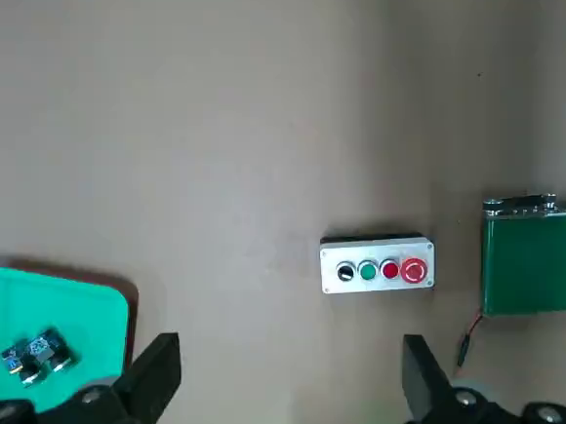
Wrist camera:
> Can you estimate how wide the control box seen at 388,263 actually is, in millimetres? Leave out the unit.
78
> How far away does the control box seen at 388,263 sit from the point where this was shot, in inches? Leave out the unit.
22
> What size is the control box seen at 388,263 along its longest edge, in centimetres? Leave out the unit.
17
